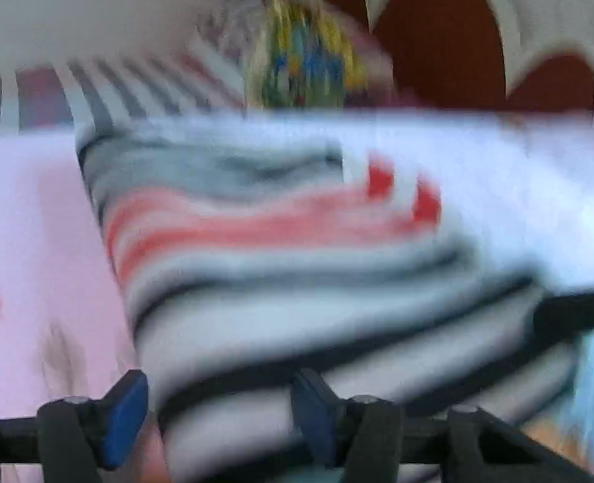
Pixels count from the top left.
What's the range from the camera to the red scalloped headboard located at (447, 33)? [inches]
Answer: 58.7
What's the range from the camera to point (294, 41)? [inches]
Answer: 54.5
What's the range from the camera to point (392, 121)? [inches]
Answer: 24.4
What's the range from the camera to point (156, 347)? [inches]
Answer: 6.6
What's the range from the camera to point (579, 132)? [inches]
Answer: 33.7
